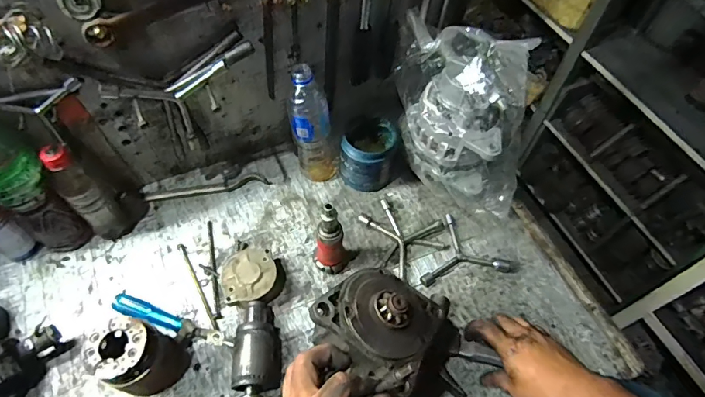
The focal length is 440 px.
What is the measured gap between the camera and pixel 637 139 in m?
1.39

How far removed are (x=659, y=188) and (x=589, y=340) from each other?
101.1 centimetres

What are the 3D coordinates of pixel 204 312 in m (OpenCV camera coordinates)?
(-0.215, 0.165, 0.645)

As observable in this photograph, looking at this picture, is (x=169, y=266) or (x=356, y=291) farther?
(x=169, y=266)

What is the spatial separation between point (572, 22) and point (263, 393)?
1.37m

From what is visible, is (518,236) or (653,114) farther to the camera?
(653,114)

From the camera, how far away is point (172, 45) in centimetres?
57.5

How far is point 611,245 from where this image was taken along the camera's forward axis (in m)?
1.52

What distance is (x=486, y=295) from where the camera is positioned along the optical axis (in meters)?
0.67

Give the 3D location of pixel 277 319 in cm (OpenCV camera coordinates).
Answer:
(-10.9, 17.6, 64.6)

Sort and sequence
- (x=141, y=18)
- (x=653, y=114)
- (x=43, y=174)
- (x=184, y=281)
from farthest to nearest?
(x=653, y=114) > (x=184, y=281) > (x=43, y=174) > (x=141, y=18)

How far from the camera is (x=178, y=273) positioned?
2.223 feet

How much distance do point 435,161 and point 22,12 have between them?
0.54 metres

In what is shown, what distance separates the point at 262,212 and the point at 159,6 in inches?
13.39

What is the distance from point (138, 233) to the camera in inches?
28.04

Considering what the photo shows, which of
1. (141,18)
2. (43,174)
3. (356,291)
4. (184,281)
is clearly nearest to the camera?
(356,291)

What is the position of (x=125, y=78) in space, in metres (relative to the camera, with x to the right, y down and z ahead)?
(-0.281, -0.148, 0.548)

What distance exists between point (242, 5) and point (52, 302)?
50.7 cm

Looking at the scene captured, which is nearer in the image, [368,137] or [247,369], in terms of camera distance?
[247,369]

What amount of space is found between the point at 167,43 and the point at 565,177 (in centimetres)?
150.7

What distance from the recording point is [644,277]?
1412 mm

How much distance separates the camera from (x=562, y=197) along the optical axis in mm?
1696

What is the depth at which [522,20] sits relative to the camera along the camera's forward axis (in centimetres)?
155.6
